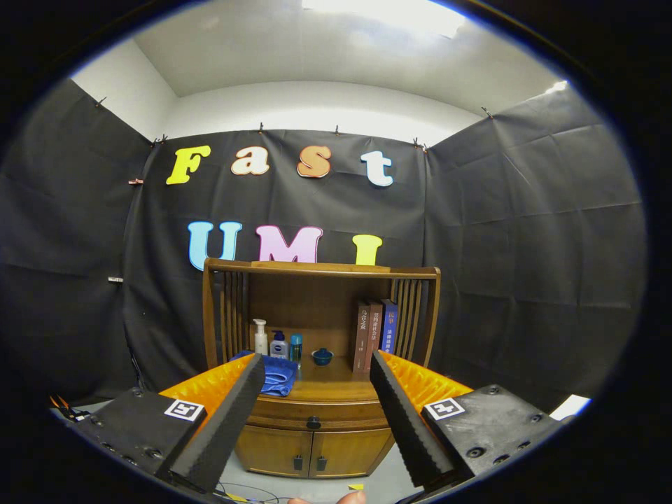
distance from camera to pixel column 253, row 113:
1269 millimeters
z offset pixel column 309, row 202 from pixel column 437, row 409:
1109 millimeters
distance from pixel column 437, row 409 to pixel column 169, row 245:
1368 millimeters
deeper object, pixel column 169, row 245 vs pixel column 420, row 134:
Pixel column 420, row 134
